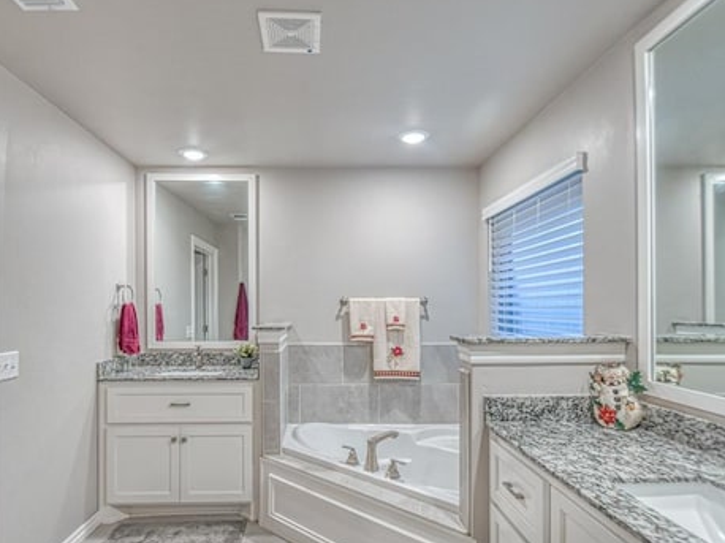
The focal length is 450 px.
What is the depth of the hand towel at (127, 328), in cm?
310.4
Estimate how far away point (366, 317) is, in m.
3.279
